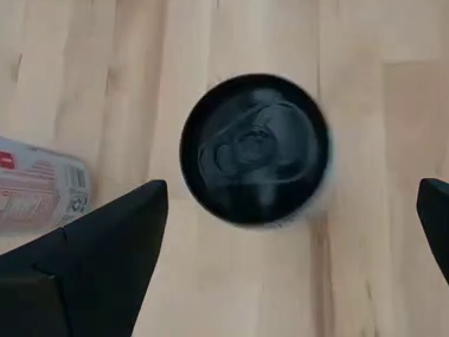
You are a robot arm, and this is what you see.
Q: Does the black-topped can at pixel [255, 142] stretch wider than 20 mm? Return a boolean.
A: true
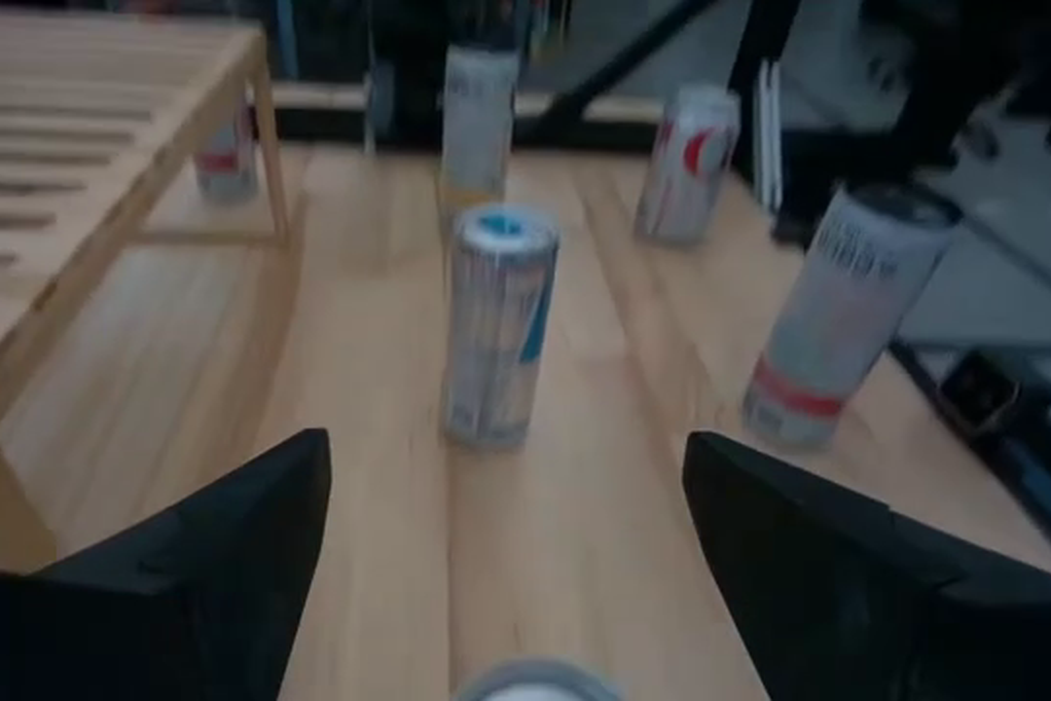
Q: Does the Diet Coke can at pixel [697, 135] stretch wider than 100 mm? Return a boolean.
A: false
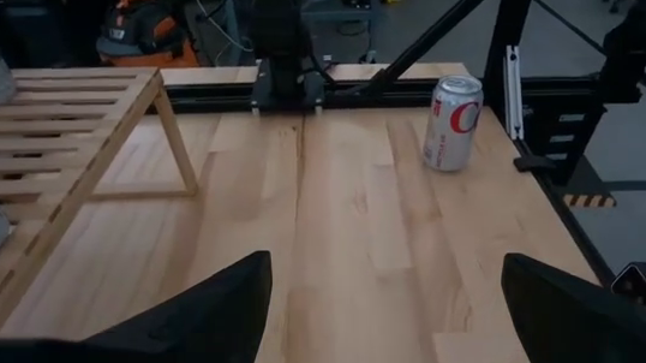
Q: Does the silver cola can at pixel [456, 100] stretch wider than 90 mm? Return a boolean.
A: false
